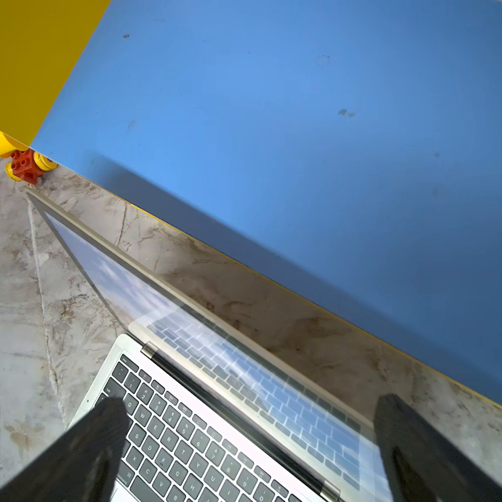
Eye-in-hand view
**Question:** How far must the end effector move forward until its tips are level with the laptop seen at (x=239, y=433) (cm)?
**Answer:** about 11.3 cm

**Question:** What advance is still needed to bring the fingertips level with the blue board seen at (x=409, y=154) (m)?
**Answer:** about 0.105 m

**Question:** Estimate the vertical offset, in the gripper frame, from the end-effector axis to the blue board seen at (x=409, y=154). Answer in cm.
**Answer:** up by 6.1 cm

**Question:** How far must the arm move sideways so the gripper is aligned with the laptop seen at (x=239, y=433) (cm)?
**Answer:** left by 1.5 cm

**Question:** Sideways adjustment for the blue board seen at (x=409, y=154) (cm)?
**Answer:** right by 8.9 cm

